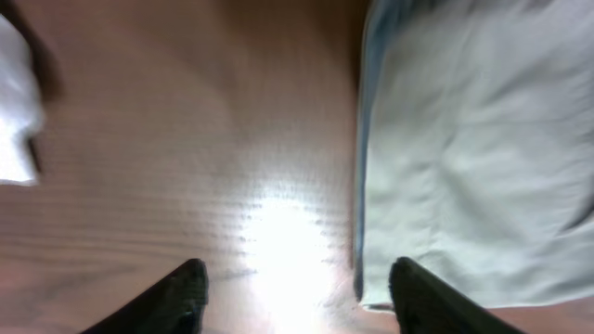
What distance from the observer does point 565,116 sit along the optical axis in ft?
0.552

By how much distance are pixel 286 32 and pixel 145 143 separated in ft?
0.304

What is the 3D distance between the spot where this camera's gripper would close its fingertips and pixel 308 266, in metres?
0.105

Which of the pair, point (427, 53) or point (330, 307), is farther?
point (330, 307)

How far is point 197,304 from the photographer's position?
88mm

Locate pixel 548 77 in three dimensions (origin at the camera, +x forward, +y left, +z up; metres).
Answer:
(0.160, -0.133, 0.048)

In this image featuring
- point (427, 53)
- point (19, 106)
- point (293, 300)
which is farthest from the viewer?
point (293, 300)

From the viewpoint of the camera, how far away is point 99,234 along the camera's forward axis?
0.571 feet

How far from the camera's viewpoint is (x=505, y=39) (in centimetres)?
15.1

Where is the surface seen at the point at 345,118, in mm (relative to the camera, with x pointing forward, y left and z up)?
(164, -25, 27)

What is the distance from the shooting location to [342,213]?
0.604 feet

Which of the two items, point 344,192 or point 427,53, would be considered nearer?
point 427,53

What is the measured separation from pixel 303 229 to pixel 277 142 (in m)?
0.057

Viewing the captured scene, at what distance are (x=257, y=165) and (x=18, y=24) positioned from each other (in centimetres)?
12.6

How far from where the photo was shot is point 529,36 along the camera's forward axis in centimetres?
15.2

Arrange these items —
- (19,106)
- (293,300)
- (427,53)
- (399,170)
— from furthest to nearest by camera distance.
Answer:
(293,300)
(399,170)
(427,53)
(19,106)

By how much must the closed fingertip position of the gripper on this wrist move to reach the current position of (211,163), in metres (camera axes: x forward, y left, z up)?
(0.070, 0.047, 0.036)

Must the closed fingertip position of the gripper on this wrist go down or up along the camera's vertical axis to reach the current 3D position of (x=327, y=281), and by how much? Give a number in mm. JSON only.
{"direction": "down", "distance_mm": 43}

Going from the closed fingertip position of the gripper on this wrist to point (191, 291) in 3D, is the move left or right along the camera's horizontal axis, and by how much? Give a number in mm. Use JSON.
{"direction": "left", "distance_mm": 29}

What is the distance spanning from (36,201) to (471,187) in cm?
24.9

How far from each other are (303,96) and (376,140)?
0.047 m

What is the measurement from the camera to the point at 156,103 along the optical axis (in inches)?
5.98

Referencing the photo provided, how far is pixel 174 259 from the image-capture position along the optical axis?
184mm

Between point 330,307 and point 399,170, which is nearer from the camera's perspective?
point 399,170

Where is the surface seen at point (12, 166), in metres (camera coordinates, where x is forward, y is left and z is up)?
(0.147, 0.141, 0.000)

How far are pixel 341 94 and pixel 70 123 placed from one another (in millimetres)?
140

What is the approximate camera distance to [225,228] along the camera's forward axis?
0.592 ft
